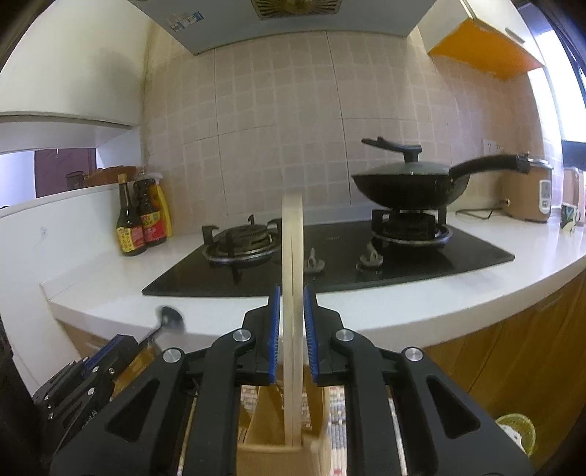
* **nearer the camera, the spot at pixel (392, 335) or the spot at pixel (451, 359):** The spot at pixel (392, 335)
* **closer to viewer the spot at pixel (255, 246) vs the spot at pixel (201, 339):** The spot at pixel (201, 339)
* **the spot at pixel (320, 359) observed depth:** 7.0 cm
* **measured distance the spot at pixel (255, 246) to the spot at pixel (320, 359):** 43.6 cm
